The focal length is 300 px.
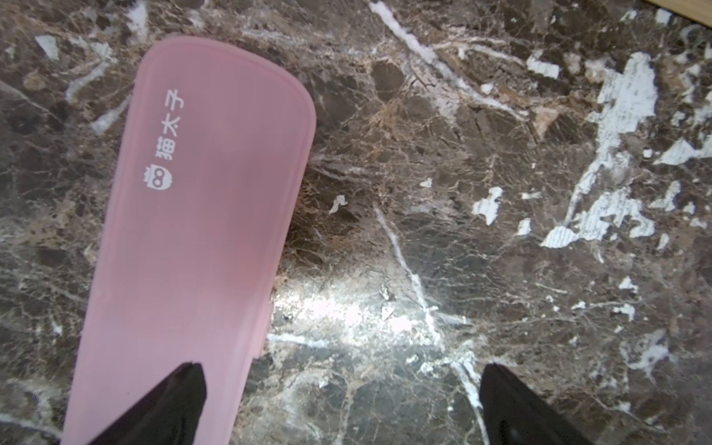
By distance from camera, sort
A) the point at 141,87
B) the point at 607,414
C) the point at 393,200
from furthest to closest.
the point at 607,414 > the point at 393,200 > the point at 141,87

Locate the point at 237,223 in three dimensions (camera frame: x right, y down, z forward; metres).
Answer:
(-0.051, 0.000, 0.124)

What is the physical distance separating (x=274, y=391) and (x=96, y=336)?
0.285 feet

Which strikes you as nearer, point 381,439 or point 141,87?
point 141,87

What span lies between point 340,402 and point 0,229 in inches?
7.27

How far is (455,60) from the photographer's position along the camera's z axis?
14.5 centimetres

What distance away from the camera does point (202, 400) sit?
96 mm

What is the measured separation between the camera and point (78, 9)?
0.389 feet

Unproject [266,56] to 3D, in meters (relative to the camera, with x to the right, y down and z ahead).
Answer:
(-0.042, -0.072, 0.133)

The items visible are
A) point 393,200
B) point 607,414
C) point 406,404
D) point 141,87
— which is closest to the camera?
point 141,87

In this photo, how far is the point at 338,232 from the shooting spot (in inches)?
5.93

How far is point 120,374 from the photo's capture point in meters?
0.129

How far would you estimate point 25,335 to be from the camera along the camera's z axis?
0.138 metres

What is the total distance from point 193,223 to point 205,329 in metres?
0.045

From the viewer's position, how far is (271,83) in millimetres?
118

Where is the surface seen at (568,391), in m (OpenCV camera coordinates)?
(0.127, 0.095, 0.188)

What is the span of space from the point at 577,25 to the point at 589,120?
0.044 metres

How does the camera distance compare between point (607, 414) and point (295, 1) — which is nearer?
point (295, 1)

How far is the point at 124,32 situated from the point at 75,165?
0.199 ft

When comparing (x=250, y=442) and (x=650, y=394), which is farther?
(x=650, y=394)

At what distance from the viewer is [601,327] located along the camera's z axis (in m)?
0.183

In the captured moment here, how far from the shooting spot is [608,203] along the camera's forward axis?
0.170 metres

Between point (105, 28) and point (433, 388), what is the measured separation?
9.18 inches
